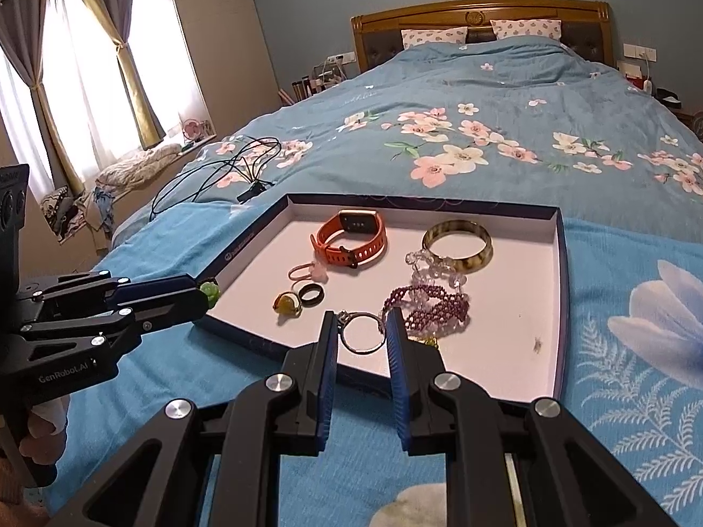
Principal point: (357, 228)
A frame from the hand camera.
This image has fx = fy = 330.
where is the orange watch relative to the camera? answer as x, y, z in centimetres, using x right, y down, z forward.
(-1.2, -1.9, 32.9)
